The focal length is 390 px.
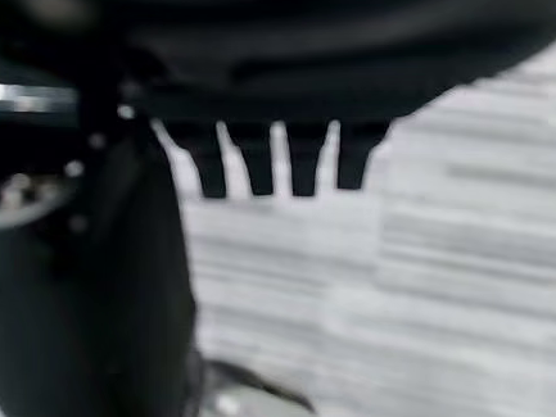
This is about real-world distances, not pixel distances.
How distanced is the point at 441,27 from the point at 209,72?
3.7 centimetres

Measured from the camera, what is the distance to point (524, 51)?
6.3cm

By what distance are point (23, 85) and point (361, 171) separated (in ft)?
0.30

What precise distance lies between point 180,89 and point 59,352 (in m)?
0.05

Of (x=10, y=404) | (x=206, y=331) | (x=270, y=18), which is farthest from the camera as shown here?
(x=206, y=331)

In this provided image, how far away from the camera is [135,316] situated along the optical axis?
80mm

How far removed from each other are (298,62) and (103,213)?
41 millimetres

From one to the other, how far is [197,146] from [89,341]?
0.05m

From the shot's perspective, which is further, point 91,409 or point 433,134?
point 433,134

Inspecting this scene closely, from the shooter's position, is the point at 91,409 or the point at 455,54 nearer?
the point at 455,54

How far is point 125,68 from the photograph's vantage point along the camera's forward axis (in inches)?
2.53

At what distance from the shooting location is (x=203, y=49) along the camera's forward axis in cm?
5.9

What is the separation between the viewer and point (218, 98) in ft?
0.24

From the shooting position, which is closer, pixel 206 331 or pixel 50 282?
pixel 50 282

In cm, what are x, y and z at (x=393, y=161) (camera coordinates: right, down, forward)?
(18.9, -7.8, 62.1)

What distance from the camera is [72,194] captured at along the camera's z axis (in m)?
0.06

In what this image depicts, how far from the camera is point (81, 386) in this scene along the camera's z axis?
0.256 ft

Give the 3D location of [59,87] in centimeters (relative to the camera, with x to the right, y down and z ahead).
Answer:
(-3.5, -1.9, 6.4)

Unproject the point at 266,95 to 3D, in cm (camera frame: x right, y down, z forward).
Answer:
(-0.2, -2.1, 7.2)

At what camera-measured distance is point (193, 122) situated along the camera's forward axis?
0.09 metres

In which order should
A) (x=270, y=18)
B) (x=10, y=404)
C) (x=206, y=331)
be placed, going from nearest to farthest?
(x=270, y=18) → (x=10, y=404) → (x=206, y=331)

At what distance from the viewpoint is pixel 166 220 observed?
0.09 meters

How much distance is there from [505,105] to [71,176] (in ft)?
2.34
